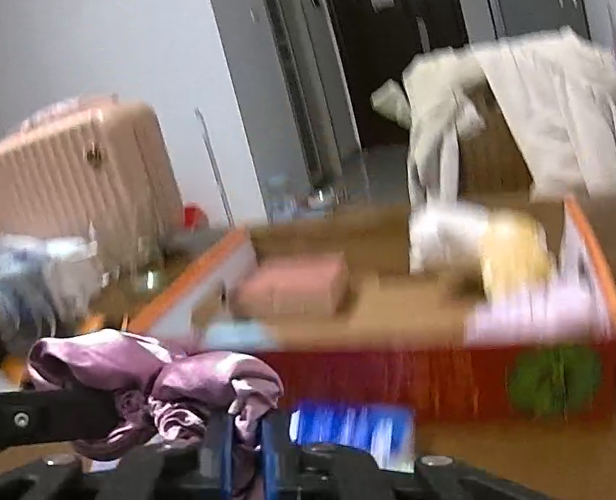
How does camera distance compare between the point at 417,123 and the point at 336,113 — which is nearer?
the point at 417,123

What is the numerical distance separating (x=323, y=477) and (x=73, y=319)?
1.738 feet

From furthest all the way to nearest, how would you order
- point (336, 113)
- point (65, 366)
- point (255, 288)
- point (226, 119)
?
1. point (336, 113)
2. point (226, 119)
3. point (255, 288)
4. point (65, 366)

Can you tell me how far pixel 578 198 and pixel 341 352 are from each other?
1.582 feet

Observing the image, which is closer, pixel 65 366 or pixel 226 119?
pixel 65 366

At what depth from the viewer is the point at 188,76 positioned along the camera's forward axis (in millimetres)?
2838

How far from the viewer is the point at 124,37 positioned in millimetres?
2822

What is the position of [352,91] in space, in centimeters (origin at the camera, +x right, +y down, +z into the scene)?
(42.2, -145.3, 477.1)

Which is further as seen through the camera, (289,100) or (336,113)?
(336,113)

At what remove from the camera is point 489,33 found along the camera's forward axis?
418.7 cm

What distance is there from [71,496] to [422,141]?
117.7 centimetres

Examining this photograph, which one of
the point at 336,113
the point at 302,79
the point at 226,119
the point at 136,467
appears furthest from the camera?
the point at 336,113

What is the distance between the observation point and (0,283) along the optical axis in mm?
622

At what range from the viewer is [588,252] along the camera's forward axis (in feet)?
1.13

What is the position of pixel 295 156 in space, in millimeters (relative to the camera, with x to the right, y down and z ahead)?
(-80, -628, 3567)

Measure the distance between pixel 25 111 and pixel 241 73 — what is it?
1.54 m

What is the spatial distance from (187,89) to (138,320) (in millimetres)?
2713

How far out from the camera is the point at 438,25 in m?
4.31

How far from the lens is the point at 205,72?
110.46 inches

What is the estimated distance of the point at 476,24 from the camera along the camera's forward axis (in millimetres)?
4191

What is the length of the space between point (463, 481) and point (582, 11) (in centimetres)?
317.2

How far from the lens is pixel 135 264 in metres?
0.66

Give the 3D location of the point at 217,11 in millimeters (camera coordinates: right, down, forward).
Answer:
(-461, -1315, 2716)
